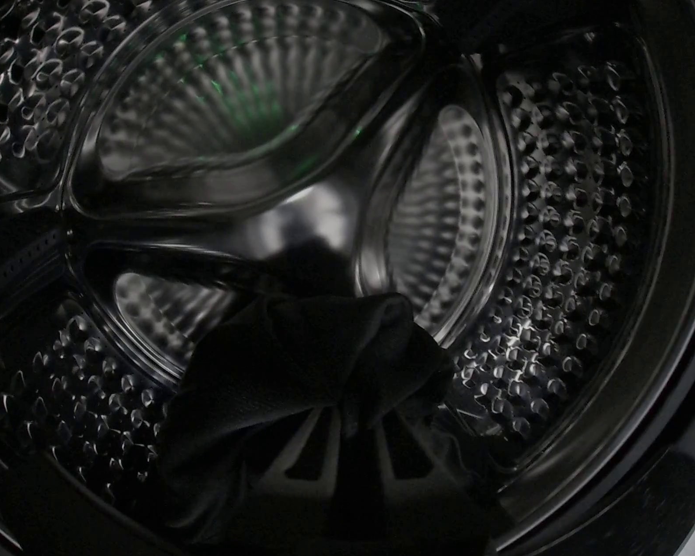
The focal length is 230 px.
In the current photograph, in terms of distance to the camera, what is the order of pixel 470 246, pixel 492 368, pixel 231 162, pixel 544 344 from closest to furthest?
pixel 231 162
pixel 544 344
pixel 492 368
pixel 470 246

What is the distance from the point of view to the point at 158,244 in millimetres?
157

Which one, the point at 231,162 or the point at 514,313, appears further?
the point at 514,313

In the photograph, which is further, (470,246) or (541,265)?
(470,246)

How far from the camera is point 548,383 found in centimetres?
16.8

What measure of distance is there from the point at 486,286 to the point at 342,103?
0.273 m

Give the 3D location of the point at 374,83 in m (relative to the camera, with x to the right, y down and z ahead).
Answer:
(0.022, -0.159, 0.150)

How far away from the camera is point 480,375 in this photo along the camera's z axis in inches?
9.34

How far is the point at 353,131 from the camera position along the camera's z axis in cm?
15.3

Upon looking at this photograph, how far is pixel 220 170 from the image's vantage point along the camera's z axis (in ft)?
0.474

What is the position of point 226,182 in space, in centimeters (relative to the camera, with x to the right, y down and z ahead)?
(-8.8, -6.9, 14.7)

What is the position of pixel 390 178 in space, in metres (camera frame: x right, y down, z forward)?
(0.035, -0.082, 0.176)

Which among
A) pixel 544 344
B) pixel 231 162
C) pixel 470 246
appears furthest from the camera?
pixel 470 246

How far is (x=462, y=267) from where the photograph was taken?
1.000 feet

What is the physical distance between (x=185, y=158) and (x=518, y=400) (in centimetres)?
37.8

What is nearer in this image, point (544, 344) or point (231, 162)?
point (231, 162)

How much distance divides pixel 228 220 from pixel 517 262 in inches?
12.16

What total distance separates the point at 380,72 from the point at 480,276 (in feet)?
0.884

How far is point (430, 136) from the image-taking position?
0.187 m

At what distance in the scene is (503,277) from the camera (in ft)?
0.843

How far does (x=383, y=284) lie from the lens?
0.677ft

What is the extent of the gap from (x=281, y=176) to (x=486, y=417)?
1.006ft

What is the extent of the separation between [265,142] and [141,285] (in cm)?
18.0
